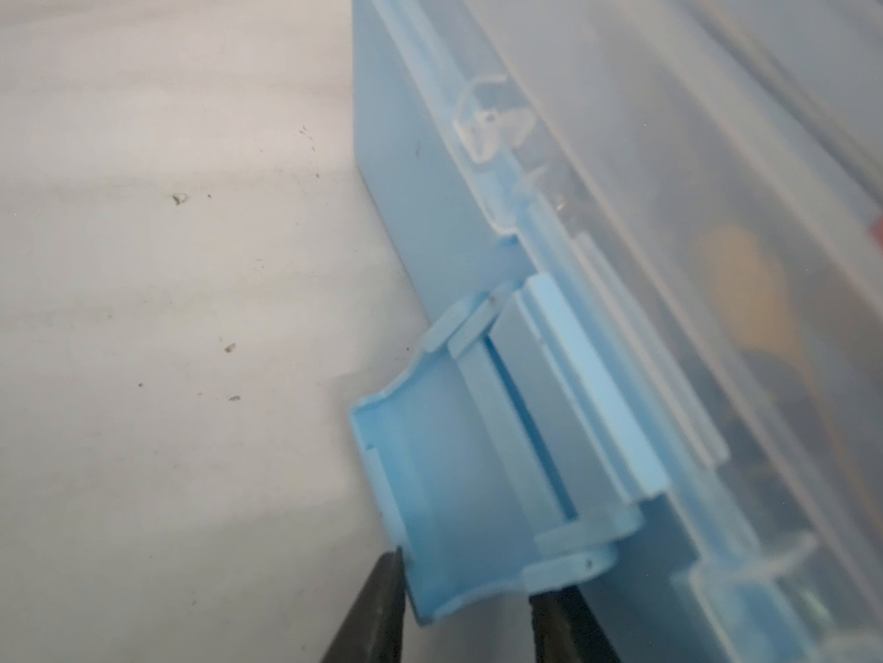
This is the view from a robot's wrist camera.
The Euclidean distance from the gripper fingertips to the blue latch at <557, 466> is 46 mm.
